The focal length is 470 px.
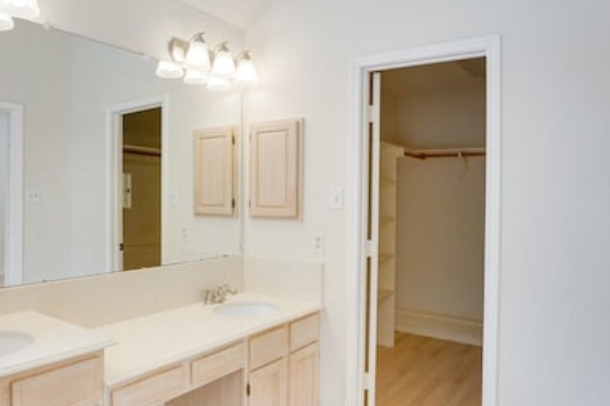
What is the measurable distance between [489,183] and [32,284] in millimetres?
2081

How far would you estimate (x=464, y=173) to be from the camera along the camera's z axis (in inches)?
188

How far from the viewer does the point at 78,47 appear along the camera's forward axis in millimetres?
1979

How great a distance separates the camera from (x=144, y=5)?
231 centimetres

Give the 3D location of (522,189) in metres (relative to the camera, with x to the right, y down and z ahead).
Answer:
(0.94, -0.06, 2.29)

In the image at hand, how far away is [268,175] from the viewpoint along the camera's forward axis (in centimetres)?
285

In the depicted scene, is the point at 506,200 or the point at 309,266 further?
the point at 309,266

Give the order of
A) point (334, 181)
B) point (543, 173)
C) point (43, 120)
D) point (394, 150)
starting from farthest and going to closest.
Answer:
point (394, 150), point (334, 181), point (543, 173), point (43, 120)

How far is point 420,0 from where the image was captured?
97.9 inches

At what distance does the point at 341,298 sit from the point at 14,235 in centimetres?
170

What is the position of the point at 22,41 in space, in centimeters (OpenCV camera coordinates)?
(-115, -66, 179)

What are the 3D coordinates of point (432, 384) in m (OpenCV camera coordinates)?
(0.90, 1.33, 3.65)

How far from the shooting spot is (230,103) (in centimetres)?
292

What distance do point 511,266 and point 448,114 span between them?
114 inches

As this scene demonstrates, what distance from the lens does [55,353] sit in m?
1.38

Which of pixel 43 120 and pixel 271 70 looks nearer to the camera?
pixel 43 120

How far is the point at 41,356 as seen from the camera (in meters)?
1.34

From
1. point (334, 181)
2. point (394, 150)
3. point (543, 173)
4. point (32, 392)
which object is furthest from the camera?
point (394, 150)

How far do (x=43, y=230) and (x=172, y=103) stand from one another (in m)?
1.02

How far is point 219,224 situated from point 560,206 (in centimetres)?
171

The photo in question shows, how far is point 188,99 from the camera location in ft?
8.70

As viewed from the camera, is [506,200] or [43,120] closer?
[43,120]

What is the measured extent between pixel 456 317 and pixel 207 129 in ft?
10.5
